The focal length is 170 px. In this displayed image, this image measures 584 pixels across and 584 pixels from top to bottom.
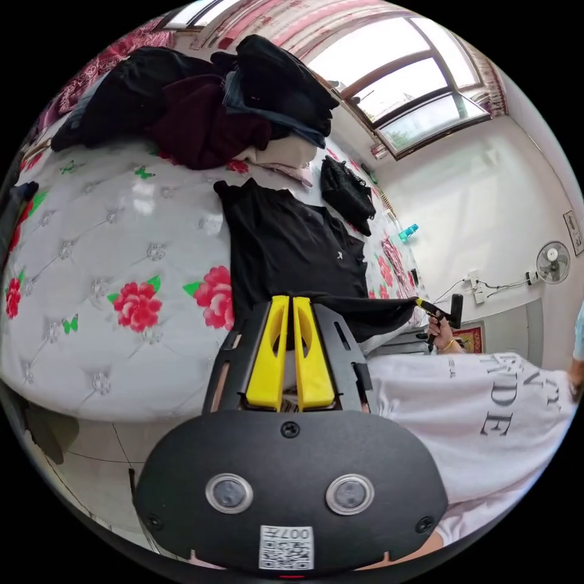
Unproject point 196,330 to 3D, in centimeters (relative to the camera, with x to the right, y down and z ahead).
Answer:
(-19.7, 6.4, 31.0)

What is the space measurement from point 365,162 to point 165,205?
9.171 feet

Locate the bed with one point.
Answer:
[109, 255]

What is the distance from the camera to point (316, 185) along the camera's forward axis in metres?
0.80

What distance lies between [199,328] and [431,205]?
2.69 metres

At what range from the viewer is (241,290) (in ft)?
1.28

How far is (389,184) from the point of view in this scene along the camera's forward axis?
2011 mm

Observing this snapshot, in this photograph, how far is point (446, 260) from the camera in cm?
156.4

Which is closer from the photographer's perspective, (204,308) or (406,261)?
(204,308)

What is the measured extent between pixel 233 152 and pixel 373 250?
3.129 ft

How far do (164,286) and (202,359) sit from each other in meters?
0.17

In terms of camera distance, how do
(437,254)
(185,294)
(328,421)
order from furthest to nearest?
(437,254), (185,294), (328,421)

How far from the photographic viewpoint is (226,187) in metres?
0.41

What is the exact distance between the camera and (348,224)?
2.980 feet

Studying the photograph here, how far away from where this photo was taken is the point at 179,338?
0.28 m

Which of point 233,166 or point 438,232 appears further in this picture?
point 438,232

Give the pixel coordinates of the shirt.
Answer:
(292,255)

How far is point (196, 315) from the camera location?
31.8 cm

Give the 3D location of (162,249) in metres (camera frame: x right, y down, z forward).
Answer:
(-0.287, -0.105, 0.298)
